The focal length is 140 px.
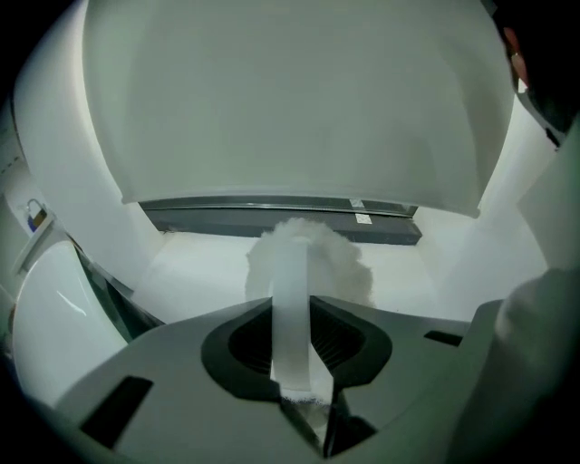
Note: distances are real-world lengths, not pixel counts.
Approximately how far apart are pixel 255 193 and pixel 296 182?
13.3 centimetres

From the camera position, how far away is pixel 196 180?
1.289ft

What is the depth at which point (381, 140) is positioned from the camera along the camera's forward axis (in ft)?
0.854

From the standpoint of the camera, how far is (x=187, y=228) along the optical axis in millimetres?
392

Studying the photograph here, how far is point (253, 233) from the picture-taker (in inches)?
14.29

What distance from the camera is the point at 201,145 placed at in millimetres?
317

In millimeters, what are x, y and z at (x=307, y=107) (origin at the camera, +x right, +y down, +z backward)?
(39, -281, -244)

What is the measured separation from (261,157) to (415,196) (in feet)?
1.519

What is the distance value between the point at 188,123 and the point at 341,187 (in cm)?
48.0

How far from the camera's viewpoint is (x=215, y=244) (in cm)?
36.4

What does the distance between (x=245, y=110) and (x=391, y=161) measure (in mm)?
391

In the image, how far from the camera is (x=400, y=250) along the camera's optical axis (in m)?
0.309

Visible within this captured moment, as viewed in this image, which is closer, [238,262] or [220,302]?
[220,302]

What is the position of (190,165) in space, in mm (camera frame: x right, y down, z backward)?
(-321, -215, -358)

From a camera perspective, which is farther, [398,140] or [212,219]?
[212,219]

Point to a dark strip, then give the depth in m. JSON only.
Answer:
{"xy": [282, 217], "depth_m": 0.362}

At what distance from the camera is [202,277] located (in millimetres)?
298

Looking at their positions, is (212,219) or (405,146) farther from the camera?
(212,219)
